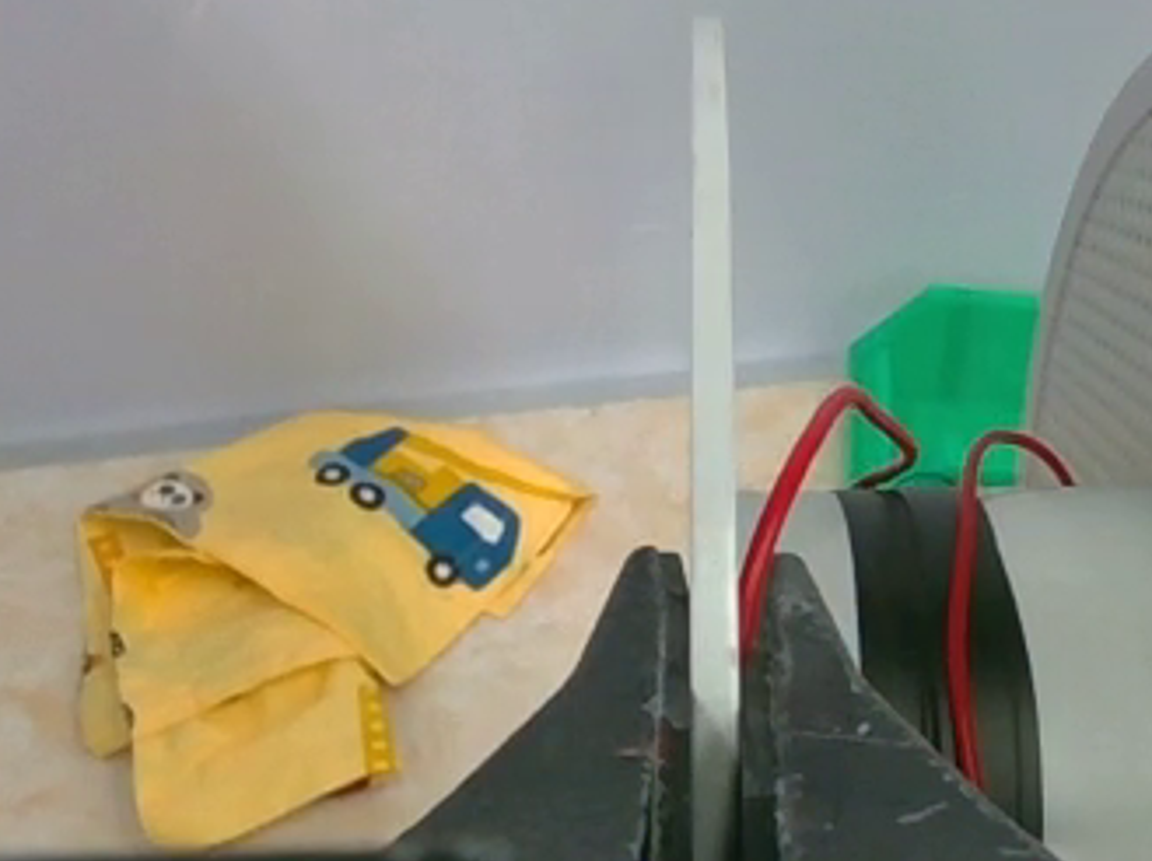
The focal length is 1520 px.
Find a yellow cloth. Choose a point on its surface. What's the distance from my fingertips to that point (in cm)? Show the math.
Where the fingertips would meet: at (728, 579), depth: about 14.9 cm
Yellow cloth: at (295, 565), depth: about 70.7 cm
Forward = object depth - fingertip depth = 70.7 - 14.9 = 55.8 cm
Right of the fingertips: about -20.2 cm
Down from the fingertips: about 6.6 cm
Straight-line distance = sqrt(forward^2 + right^2 + down^2) = sqrt(55.8^2 + (-20.2)^2 + 6.6^2) = 59.7 cm
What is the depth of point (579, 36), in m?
0.72
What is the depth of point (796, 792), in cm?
8.6
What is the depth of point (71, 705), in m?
0.69
